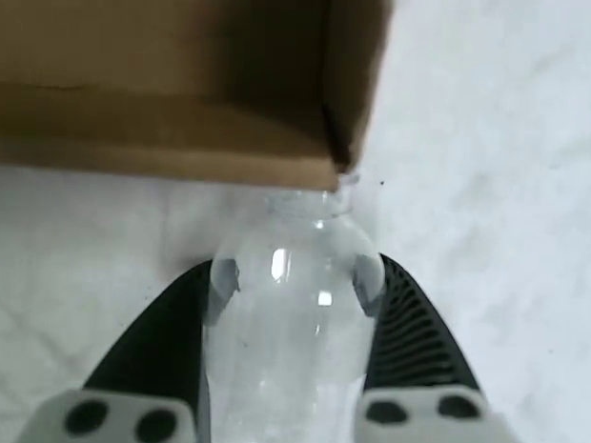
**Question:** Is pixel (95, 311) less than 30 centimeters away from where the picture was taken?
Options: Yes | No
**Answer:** Yes

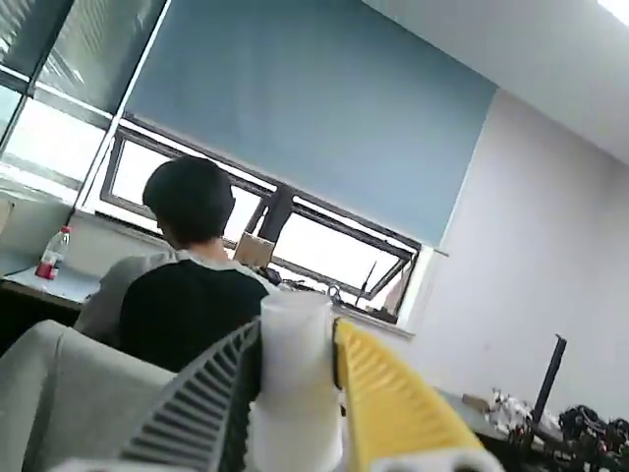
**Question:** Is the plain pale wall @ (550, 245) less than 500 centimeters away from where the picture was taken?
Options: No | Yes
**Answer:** Yes

